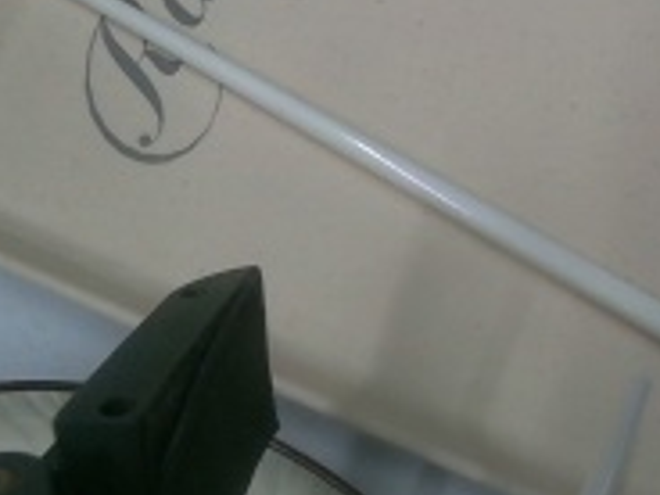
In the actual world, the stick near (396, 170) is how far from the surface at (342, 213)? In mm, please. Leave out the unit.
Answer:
14
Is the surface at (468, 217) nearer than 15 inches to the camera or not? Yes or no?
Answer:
yes
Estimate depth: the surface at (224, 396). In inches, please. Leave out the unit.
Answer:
3.4
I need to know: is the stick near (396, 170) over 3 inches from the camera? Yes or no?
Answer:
yes
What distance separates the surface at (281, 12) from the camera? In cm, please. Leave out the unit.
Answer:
16.7
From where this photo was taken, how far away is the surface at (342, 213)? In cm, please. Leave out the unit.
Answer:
15.9
